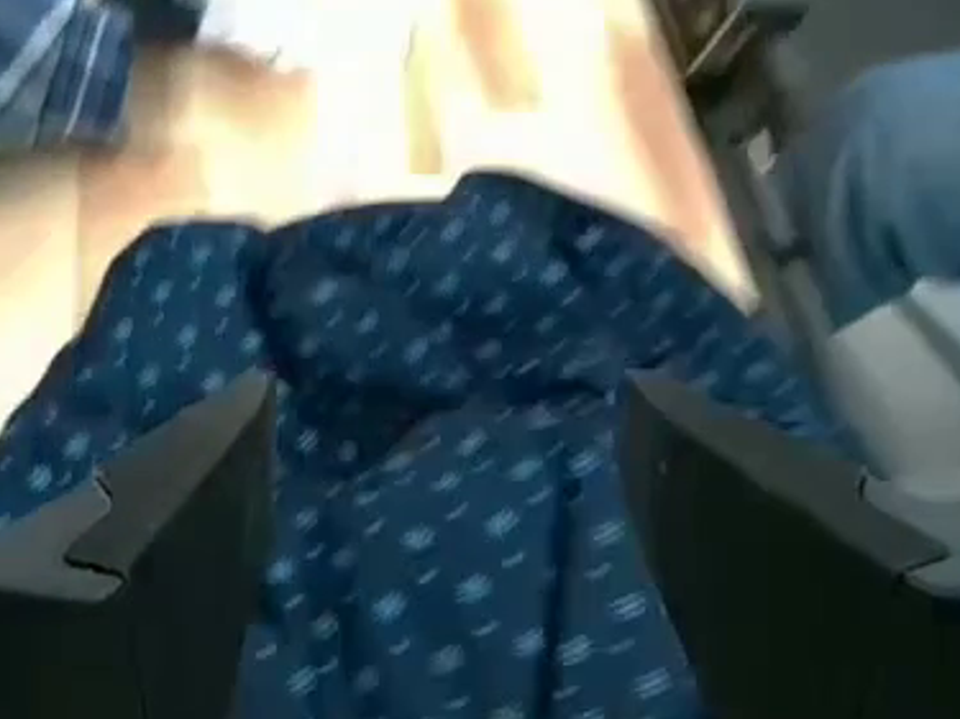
Are my finger tips less than 30cm off from the navy garment at (433, 395)? Yes or no?
Yes
